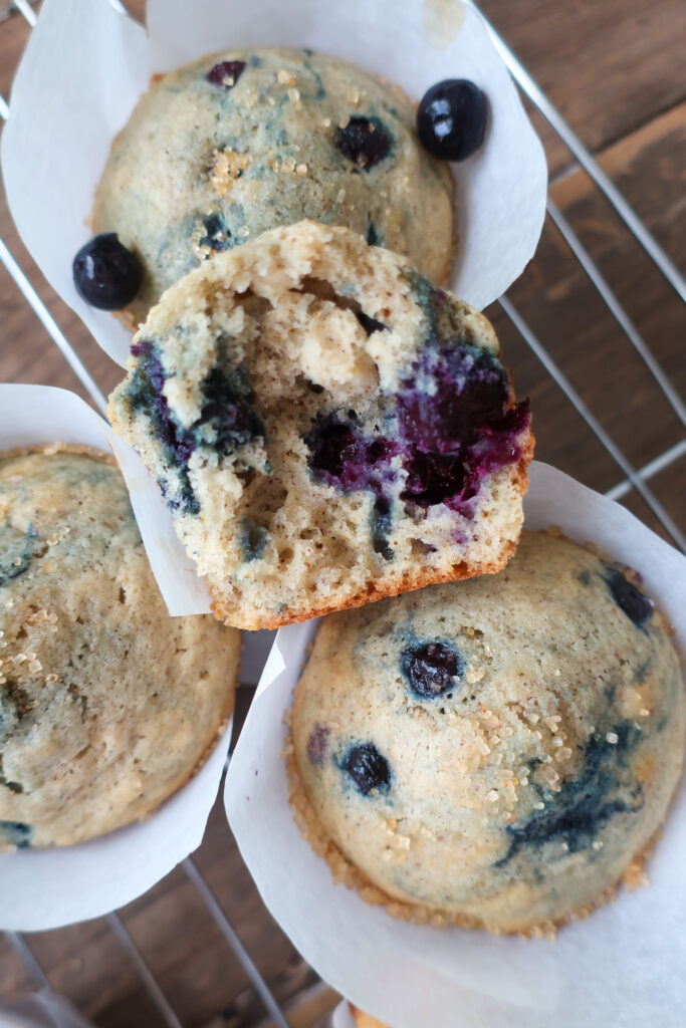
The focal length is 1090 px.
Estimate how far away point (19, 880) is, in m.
0.194
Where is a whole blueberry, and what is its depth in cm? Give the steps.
Position in the image: (453, 119)
Edge pixels: (445, 160), (460, 78)
Size in pixels = √((460 - 445)² + (160 - 78)²) = 83 px
True size ≈ 1.4 cm
Distance = focal length · true size / size in pixels = 1090 · 1.4 / 83 = 18.4 cm
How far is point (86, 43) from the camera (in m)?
0.188
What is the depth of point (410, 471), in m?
0.166
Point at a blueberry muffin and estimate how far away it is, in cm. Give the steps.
Position in the image: (323, 426)
Edge pixels: (154, 311), (511, 552)
Size in pixels = √((511 - 154)² + (552 - 311)²) = 431 px
True size ≈ 6.5 cm
Distance = focal length · true size / size in pixels = 1090 · 6.5 / 431 = 16.4 cm
